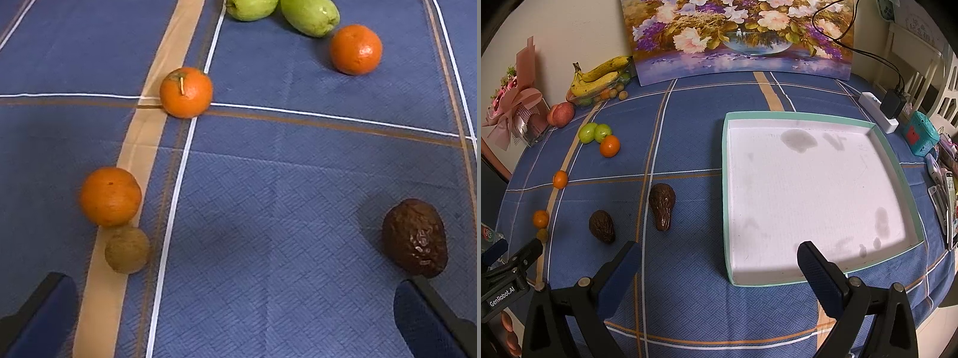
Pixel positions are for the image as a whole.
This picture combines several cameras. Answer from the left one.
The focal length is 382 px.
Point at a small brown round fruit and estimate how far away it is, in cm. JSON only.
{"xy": [126, 250], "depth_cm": 19.6}
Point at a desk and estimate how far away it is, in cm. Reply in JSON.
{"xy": [287, 347], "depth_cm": 18.2}
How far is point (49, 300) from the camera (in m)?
0.087
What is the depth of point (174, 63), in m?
0.294
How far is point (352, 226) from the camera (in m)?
0.213
